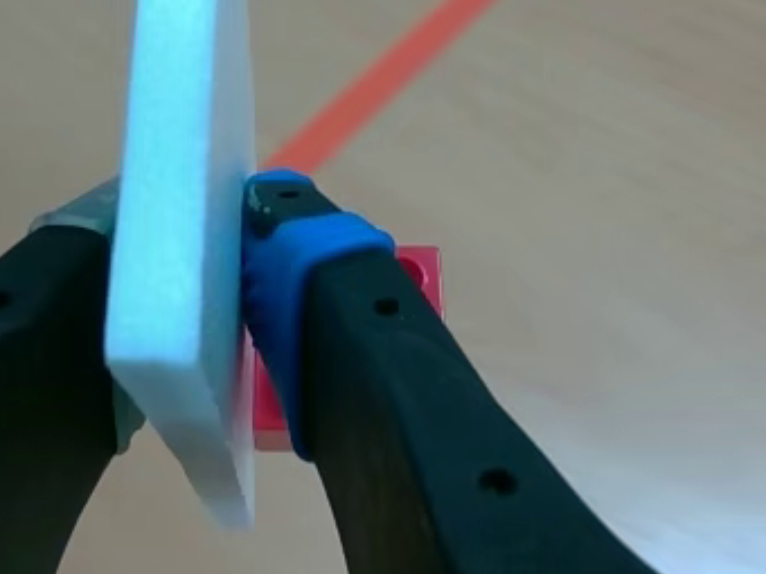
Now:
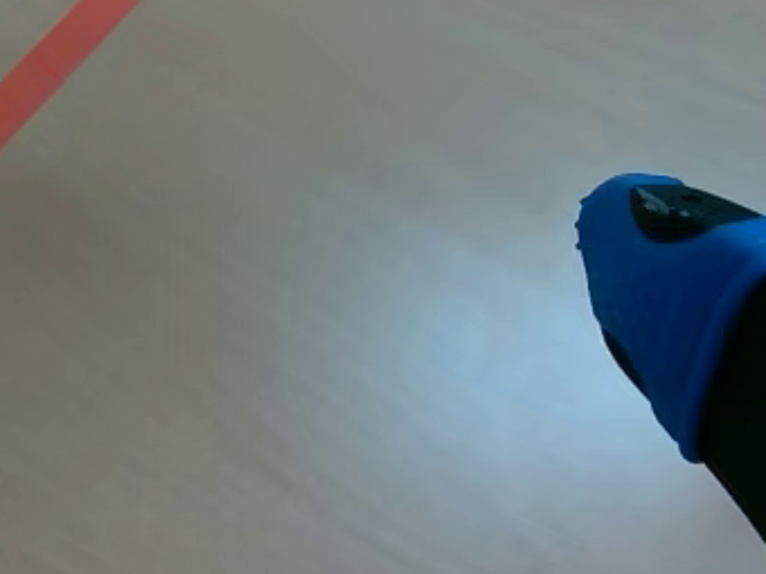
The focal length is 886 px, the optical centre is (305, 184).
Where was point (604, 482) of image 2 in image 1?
out of view
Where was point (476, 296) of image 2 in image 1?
out of view
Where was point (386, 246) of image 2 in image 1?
out of view
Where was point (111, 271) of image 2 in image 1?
out of view
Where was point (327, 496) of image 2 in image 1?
out of view
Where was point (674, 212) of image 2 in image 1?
on the gripper
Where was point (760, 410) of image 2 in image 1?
on the gripper
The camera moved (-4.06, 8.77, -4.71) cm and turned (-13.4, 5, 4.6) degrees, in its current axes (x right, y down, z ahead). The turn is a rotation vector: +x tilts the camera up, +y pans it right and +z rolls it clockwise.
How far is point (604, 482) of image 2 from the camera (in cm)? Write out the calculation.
Same point in image 1: out of view, so can't triangulate
Estimated depth ≈ 29.6 cm
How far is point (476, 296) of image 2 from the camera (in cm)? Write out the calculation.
Same point in image 1: out of view, so can't triangulate
Estimated depth ≈ 32.2 cm
